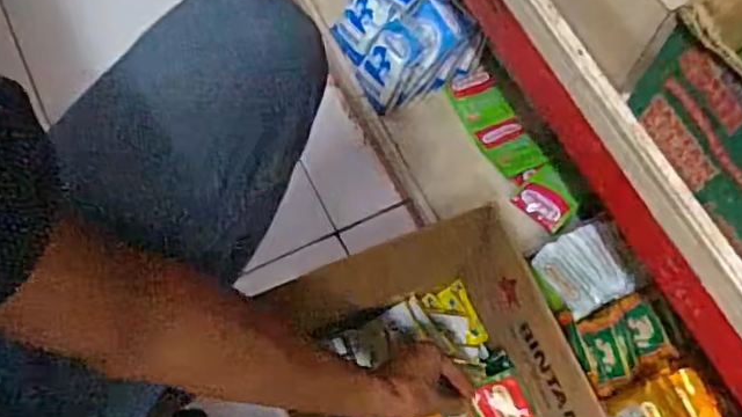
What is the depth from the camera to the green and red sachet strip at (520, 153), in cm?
82.9
